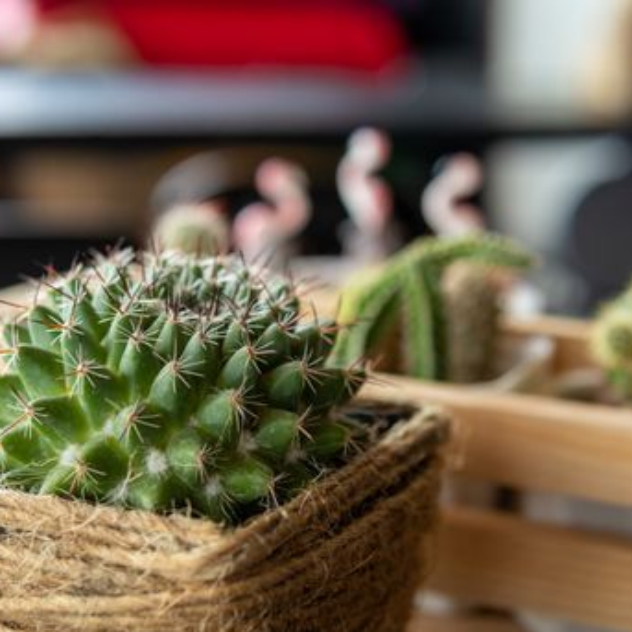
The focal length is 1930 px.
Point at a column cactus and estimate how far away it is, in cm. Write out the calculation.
Pixel: (419, 304)
Edges: (334, 360), (513, 242)
Apparent size = √((513 - 334)² + (360 - 242)²) = 214 px
Actual size ≈ 4.8 cm
Depth = focal length × actual size / apparent size = 1930 × 4.8 / 214 = 43.3 cm
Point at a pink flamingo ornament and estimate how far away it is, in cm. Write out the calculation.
Pixel: (367, 196)
Edges: (362, 128), (373, 260)
Apparent size = √((373 - 362)² + (260 - 128)²) = 132 px
Actual size ≈ 4.7 cm
Depth = focal length × actual size / apparent size = 1930 × 4.7 / 132 = 68.7 cm
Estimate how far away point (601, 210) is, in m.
0.84
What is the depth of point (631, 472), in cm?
40.8
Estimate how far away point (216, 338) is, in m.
0.34
